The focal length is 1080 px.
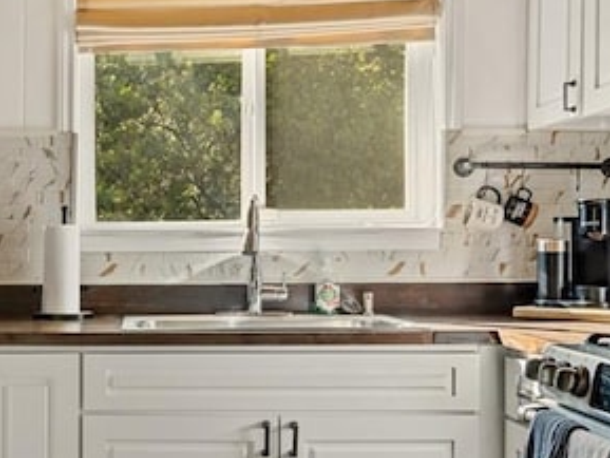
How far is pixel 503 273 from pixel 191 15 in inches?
50.0

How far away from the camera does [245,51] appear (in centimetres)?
347

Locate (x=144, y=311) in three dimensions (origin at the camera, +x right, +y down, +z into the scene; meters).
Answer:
(-0.50, 0.25, 3.35)

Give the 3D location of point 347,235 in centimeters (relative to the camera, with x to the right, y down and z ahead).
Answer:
(13, 2, 337)

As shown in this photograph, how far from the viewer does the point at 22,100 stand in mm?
3366

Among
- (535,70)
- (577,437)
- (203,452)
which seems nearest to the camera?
(577,437)

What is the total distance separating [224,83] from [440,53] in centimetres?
69

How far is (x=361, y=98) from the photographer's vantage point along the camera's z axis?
3490mm

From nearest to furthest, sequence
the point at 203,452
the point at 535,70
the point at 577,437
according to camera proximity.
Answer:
the point at 577,437, the point at 203,452, the point at 535,70

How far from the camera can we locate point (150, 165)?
3.46m

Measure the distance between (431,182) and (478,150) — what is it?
0.18 meters

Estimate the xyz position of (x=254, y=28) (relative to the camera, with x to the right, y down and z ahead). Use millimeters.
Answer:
(-158, -628, 3384)

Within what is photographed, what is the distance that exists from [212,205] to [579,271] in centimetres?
116

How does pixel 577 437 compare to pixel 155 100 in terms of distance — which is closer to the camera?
pixel 577 437

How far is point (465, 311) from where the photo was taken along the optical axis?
3363 mm

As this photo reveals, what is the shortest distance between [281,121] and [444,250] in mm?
665

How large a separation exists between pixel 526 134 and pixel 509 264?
1.37 ft

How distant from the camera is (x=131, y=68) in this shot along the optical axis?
3.47 m

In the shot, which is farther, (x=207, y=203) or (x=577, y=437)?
(x=207, y=203)

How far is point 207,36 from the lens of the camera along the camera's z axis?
339cm

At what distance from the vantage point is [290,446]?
9.05 feet

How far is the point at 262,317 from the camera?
3241 millimetres
